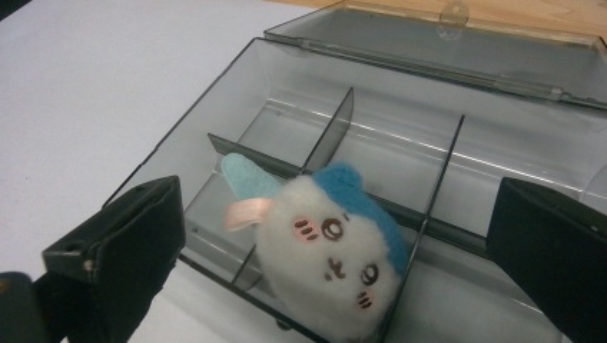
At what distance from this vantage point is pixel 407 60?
153mm

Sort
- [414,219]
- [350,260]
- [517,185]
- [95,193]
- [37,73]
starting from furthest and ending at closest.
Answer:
[37,73] → [95,193] → [414,219] → [350,260] → [517,185]

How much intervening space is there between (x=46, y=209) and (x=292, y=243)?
17.6 centimetres

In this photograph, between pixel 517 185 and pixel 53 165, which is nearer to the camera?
pixel 517 185

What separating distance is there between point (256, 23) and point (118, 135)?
0.485 feet

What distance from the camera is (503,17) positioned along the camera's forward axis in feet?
0.84

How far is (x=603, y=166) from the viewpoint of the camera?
0.432 ft

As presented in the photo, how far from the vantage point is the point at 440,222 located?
0.13 meters

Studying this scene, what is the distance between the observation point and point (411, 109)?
0.17m

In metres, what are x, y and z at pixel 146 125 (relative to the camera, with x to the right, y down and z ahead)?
(-0.111, -0.033, 0.221)

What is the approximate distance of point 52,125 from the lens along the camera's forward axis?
0.776ft

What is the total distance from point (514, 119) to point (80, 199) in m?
0.24

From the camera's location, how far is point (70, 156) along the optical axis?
215mm

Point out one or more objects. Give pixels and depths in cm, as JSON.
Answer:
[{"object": "plush toy", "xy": [329, 250], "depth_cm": 10.9}, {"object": "smoky grey divided box", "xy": [215, 100], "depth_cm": 16.7}]

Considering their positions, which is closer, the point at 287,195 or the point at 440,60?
the point at 287,195

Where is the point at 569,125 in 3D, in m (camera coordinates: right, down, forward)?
(0.115, -0.020, 0.133)

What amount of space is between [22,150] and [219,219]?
174 millimetres

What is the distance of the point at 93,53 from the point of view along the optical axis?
0.29 m
